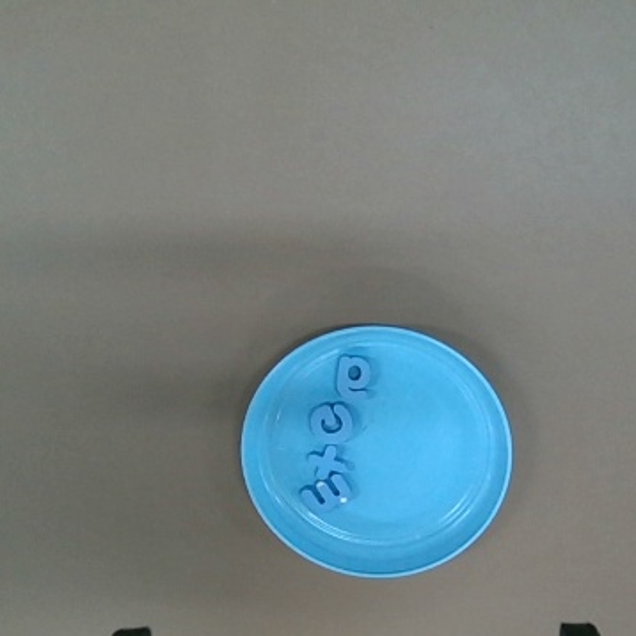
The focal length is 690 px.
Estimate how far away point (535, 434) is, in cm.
51.9
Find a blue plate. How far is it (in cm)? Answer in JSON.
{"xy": [375, 445], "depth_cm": 52.0}
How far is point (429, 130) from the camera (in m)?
0.458
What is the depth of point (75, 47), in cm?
44.8
